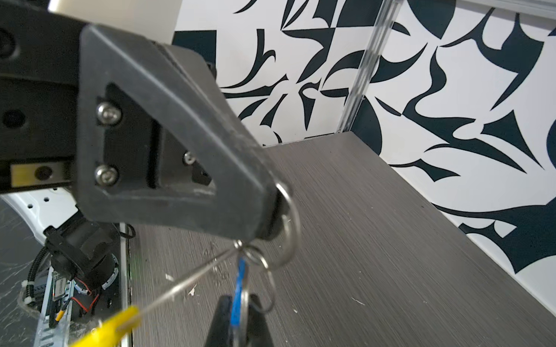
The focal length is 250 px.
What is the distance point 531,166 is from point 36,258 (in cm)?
93.3

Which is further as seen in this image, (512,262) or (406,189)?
(406,189)

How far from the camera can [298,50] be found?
0.682m

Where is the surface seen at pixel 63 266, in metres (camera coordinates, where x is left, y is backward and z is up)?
(0.289, -0.301, -0.118)

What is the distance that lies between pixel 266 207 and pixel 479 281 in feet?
2.197

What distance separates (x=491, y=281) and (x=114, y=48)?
725 millimetres

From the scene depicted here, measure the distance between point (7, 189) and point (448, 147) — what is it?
789 mm

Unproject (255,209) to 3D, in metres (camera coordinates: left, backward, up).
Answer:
(0.006, -0.061, -0.008)

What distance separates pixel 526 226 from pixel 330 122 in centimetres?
52.1

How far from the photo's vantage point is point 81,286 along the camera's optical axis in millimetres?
353

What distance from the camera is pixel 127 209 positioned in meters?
0.080

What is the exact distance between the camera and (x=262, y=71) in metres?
0.669

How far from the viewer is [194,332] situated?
387 mm

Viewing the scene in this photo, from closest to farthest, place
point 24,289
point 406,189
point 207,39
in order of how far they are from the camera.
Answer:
point 24,289, point 207,39, point 406,189

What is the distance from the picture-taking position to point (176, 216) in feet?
0.241

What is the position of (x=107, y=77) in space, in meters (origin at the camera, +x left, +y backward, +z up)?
(0.053, -0.070, 0.028)

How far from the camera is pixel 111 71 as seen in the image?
0.069 metres

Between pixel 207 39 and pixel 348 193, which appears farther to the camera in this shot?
pixel 348 193

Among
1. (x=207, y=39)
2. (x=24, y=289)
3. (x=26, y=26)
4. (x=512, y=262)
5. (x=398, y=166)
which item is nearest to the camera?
(x=26, y=26)

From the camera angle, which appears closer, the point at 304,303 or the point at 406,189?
the point at 304,303

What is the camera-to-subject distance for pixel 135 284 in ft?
1.352

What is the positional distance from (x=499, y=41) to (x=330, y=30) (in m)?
0.339

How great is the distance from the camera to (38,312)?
34.3 centimetres
